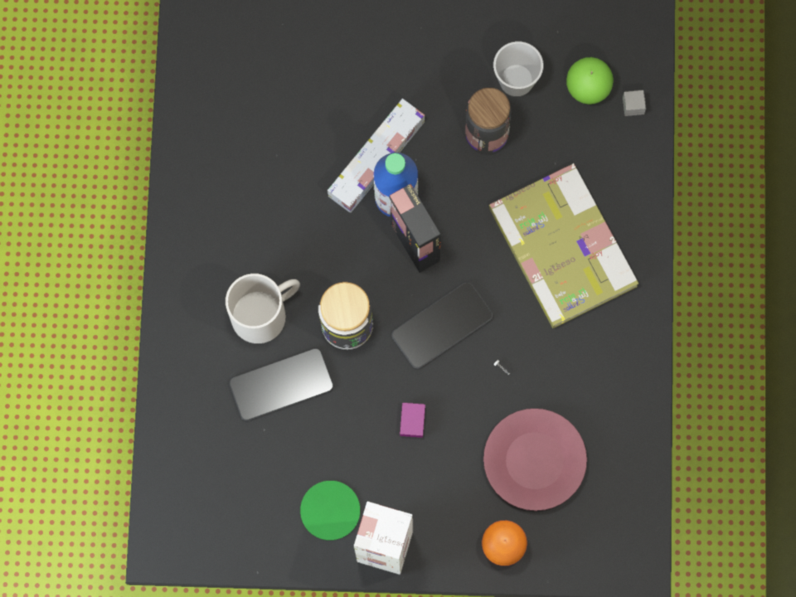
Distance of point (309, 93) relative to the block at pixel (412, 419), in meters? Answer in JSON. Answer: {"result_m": 0.58}
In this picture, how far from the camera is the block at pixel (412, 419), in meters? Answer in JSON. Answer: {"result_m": 3.81}
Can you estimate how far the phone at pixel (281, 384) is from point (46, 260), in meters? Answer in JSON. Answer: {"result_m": 1.05}
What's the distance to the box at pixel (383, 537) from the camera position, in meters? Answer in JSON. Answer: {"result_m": 3.59}
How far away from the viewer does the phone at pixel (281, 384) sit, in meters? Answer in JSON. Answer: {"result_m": 3.84}
